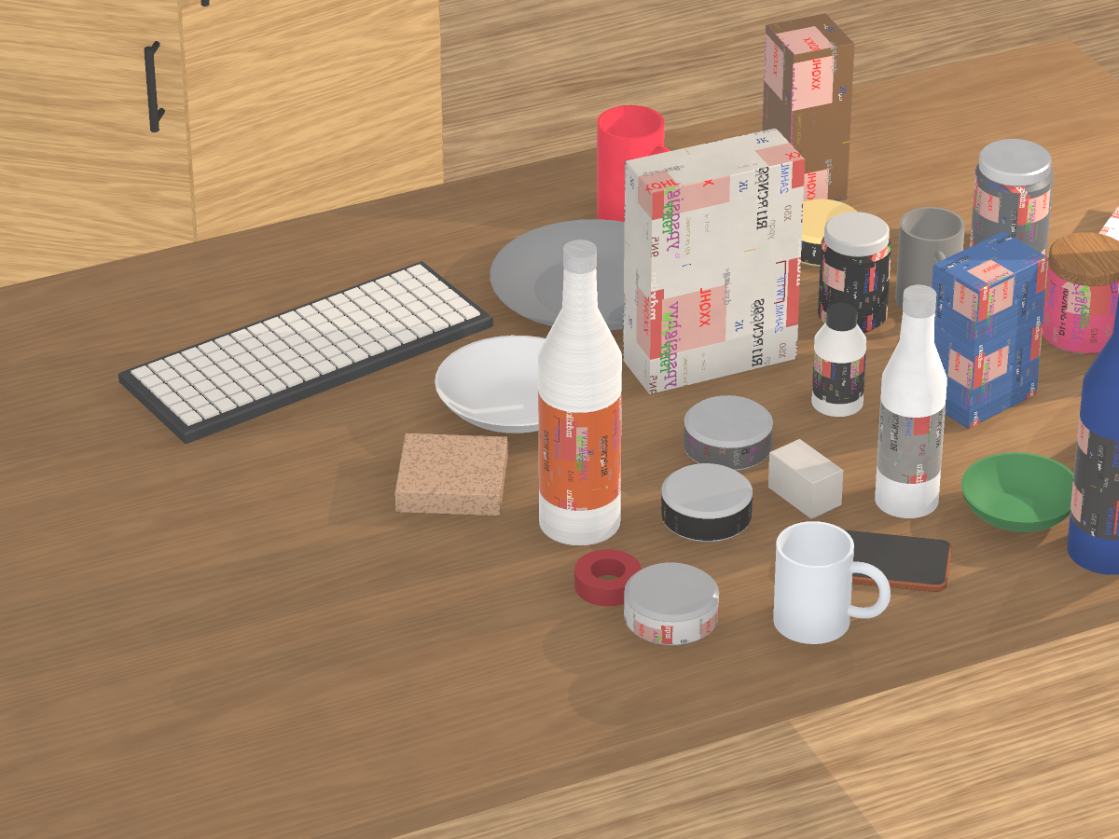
[request] How far is the bottle near (912, 414) located from the bowl near (1018, 491)?
[reply] ~0.16 m
[request] camera to the bowl near (1018, 491) distance pls
[reply] ~3.44 m
[request] Give me the range from the camera to the bottle near (912, 414).
[reply] ~3.35 m
[request] From where the camera sits, does the box near (811, 98) lie nearer than the point at (587, 323)? Reply YES or NO.
[reply] NO
